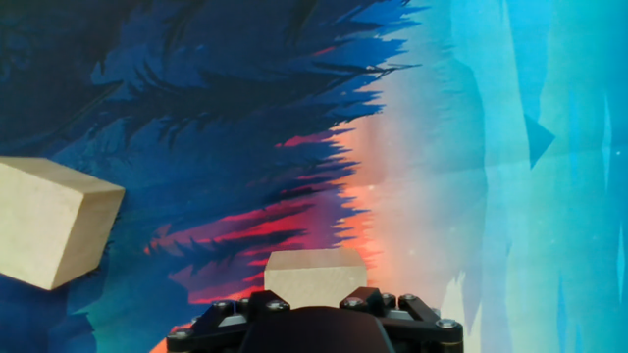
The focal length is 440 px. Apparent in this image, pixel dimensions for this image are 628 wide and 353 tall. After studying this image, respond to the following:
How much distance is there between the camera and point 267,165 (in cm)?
30.9

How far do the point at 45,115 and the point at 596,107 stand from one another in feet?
1.263

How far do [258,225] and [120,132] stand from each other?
0.114 m

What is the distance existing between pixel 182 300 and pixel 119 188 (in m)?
0.088

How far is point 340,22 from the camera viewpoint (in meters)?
0.308

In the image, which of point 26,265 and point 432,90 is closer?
point 26,265

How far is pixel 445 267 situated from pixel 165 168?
0.689 feet

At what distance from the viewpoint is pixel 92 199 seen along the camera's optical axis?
0.262 meters

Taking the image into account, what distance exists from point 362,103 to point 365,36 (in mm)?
46

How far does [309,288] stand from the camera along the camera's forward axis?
0.821 ft

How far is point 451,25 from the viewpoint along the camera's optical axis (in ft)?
1.022

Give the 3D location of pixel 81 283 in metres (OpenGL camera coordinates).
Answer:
(-0.163, -0.070, -0.307)

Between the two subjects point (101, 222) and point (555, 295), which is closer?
point (101, 222)

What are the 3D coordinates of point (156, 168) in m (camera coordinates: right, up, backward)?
(-0.112, 0.010, -0.307)

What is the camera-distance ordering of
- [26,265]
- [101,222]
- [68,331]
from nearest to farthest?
[26,265], [101,222], [68,331]

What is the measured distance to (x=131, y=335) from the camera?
31.0 cm

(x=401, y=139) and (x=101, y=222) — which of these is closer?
(x=101, y=222)

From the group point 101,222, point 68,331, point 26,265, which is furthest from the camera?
point 68,331

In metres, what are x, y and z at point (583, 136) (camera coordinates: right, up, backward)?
(0.190, 0.033, -0.318)

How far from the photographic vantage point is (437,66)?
312 mm

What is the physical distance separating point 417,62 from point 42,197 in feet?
0.819

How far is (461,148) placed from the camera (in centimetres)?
31.5

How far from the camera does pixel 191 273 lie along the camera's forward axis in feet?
1.017
